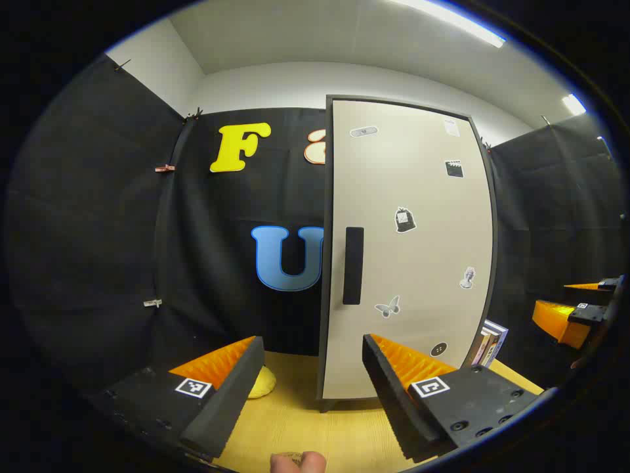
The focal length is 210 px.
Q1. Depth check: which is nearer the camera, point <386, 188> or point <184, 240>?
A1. point <386, 188>

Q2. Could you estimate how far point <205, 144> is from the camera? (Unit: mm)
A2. 864 mm

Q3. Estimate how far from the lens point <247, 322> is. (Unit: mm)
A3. 824 mm

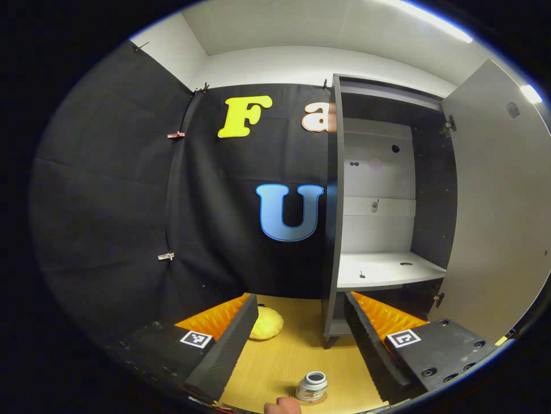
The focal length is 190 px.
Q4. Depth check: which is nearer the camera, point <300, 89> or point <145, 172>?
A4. point <145, 172>

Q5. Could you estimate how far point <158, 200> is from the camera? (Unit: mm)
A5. 784 mm

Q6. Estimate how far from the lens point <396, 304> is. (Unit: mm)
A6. 480 mm

